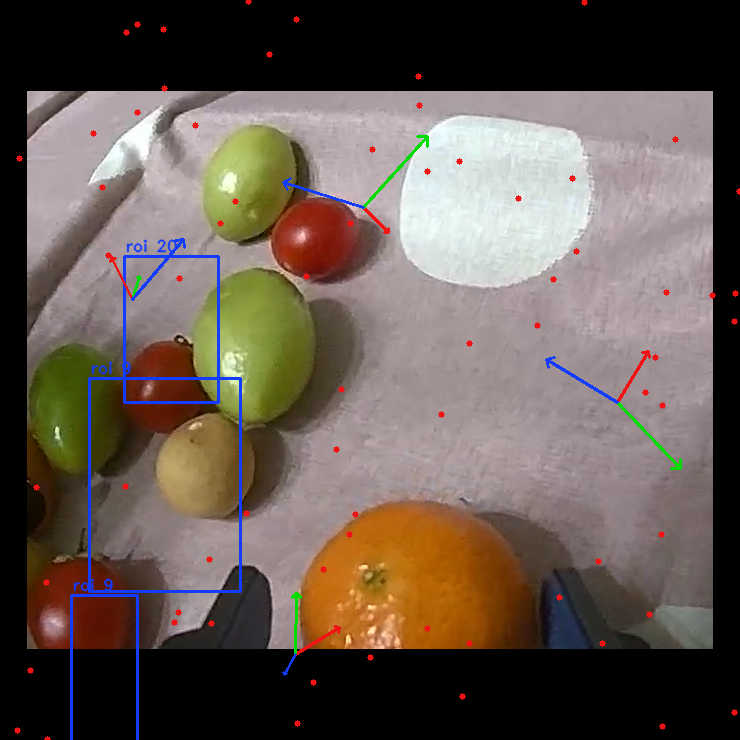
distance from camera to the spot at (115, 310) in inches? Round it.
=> approximately 9 in
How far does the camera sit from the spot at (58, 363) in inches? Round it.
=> approximately 7 in
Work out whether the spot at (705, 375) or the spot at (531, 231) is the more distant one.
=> the spot at (531, 231)
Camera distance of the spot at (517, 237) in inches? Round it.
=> approximately 8 in
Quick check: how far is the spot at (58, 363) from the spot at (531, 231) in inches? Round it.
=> approximately 6 in
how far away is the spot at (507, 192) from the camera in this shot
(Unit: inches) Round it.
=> approximately 8 in
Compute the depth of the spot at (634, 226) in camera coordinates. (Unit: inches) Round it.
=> approximately 7 in
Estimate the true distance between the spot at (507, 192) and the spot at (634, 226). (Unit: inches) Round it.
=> approximately 2 in
